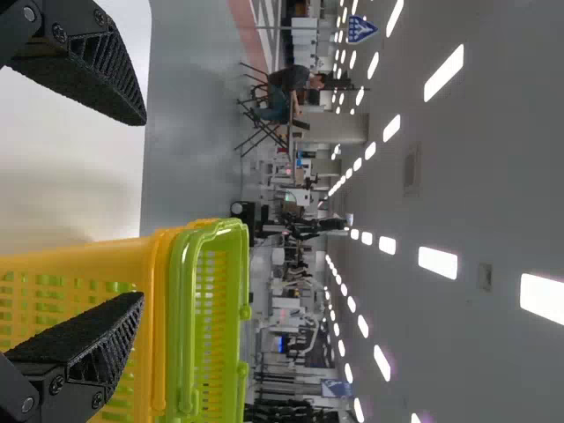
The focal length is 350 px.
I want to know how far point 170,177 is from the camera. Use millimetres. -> Its depth is about 2553 mm.
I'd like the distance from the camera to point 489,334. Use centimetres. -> Roughly 315.4 cm from the viewpoint.
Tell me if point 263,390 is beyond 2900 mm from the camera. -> yes
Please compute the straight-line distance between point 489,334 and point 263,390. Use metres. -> Estimated: 5.263 m.
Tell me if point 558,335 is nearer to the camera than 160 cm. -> no
